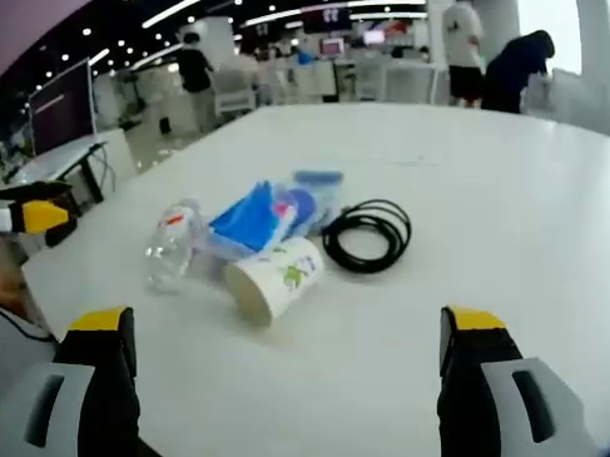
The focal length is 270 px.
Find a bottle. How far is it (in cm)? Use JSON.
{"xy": [169, 249], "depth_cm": 30.6}
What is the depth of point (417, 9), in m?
4.12
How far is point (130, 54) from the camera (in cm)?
428.5
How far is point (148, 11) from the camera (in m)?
3.69
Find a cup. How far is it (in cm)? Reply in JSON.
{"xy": [272, 278], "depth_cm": 21.6}
